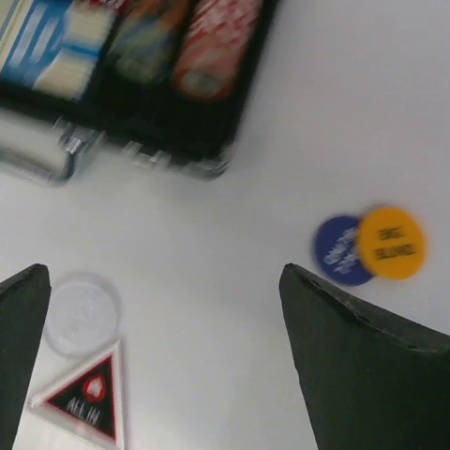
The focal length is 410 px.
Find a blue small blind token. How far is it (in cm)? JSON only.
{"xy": [338, 262], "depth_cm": 26.8}
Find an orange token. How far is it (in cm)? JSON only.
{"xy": [390, 241], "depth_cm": 26.6}
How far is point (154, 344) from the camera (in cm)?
26.4
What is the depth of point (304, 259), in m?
0.27
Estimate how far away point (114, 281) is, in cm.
27.1
